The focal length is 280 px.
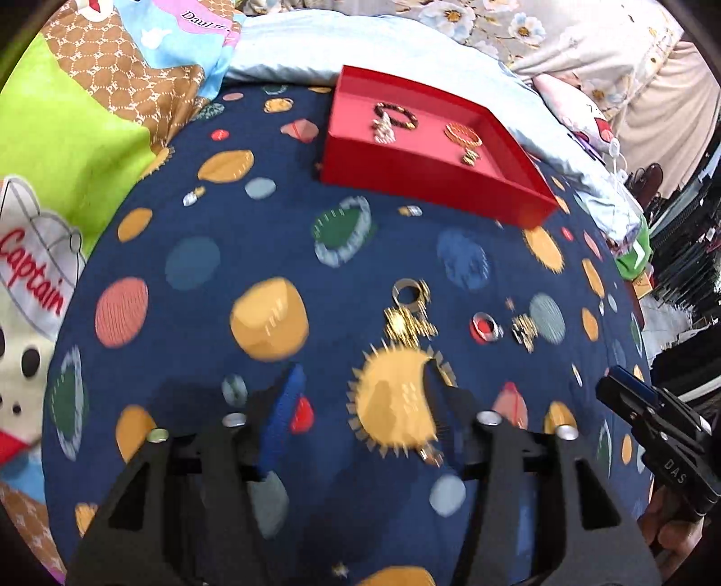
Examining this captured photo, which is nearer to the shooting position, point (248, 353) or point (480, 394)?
point (248, 353)

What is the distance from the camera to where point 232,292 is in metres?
0.157

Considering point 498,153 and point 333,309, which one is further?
point 498,153

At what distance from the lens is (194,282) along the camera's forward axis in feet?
0.506

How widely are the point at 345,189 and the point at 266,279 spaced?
0.105 m

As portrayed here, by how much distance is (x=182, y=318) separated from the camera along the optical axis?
0.465ft

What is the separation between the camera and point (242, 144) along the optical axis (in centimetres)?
23.1

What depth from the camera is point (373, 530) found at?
0.361 ft

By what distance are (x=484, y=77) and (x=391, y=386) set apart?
0.967 m

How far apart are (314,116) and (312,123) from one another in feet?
0.068

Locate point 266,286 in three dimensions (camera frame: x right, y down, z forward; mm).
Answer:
(-58, -4, 164)

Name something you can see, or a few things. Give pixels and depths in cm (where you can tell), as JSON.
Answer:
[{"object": "gold pendant", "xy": [408, 322], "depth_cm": 17.7}, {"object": "small gold charm", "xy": [523, 331], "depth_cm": 19.8}, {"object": "ring", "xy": [485, 326]}]

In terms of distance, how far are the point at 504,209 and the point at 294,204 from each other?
7.74 inches

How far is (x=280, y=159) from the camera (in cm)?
22.8

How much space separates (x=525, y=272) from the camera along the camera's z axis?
0.760ft

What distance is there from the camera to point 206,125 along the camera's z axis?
24.3cm

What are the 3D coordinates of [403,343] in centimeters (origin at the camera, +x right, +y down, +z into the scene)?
(2.6, 3.2, 17.0)

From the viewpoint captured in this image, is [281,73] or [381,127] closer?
[381,127]
